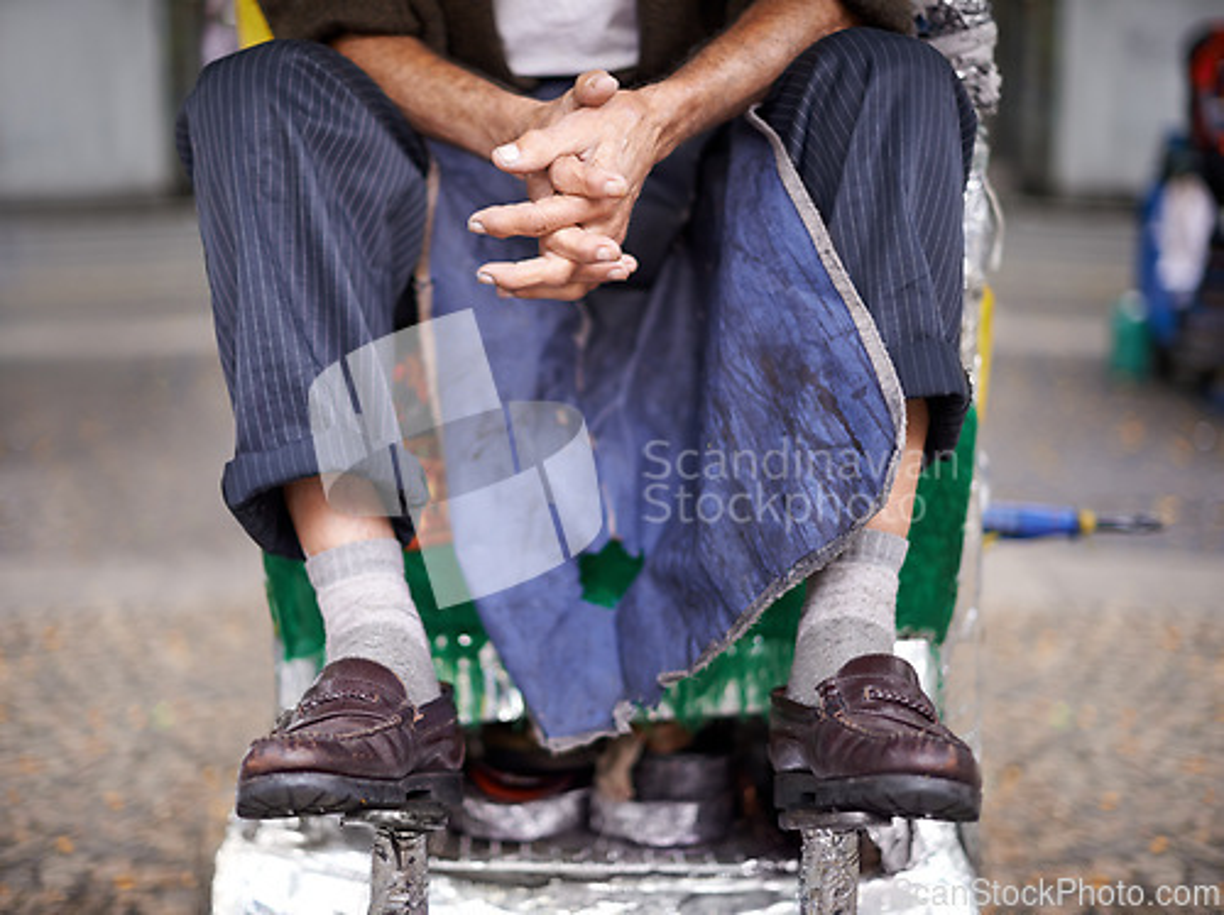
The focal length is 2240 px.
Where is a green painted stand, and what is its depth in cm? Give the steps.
Pixel: (618, 573)
Opposite edges: (285, 656), (955, 573)
Span in the image = sqrt((955 - 285)^2 + (656 - 573)^2) = 675 px
Physical span ≈ 48.6 cm
Depth = focal length * physical span / span in the image = 2240 * 48.6 / 675 = 161.3 cm
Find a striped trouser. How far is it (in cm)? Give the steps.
Pixel: (363, 228)
Opposite edges: (209, 258), (958, 184)
Span in the image = sqrt((958 - 209)^2 + (258 - 184)^2) = 753 px
Physical span ≈ 49.4 cm
Depth = focal length * physical span / span in the image = 2240 * 49.4 / 753 = 147.0 cm
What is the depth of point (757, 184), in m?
1.524
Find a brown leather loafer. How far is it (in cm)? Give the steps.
Pixel: (353, 749)
Opposite edges: (238, 774), (459, 727)
Span in the image = sqrt((459 - 238)^2 + (774 - 727)^2) = 226 px
Physical span ≈ 13.6 cm
Depth = focal length * physical span / span in the image = 2240 * 13.6 / 226 = 134.8 cm
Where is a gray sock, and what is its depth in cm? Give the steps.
Pixel: (848, 610)
Opposite edges: (796, 700), (892, 534)
Span in the image = sqrt((892 - 796)^2 + (700 - 534)^2) = 192 px
Physical span ≈ 12.4 cm
Depth = focal length * physical span / span in the image = 2240 * 12.4 / 192 = 144.7 cm
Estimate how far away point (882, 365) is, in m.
1.414
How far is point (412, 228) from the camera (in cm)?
158.9
